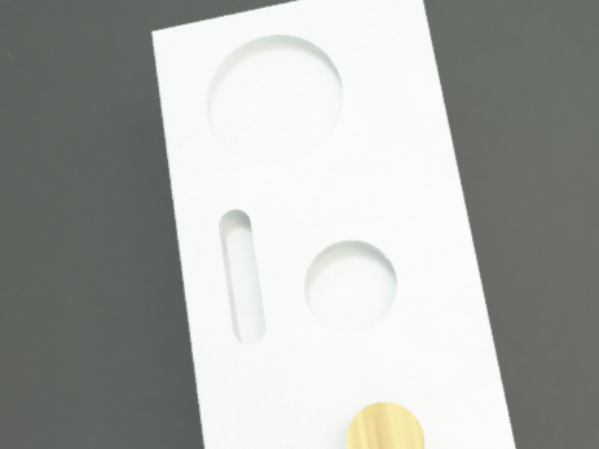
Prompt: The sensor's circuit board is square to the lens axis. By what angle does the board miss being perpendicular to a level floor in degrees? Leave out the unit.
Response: 71

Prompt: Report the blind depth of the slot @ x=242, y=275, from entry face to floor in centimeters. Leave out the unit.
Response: 0.7

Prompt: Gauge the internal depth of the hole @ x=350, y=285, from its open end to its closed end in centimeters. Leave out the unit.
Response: 0.6

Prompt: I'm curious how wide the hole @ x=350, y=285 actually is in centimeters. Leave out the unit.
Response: 2.6

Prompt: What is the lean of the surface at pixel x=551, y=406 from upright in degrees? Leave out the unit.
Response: 90

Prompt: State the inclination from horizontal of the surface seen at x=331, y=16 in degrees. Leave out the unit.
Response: 0

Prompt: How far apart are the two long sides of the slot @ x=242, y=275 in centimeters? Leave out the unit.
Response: 0.9

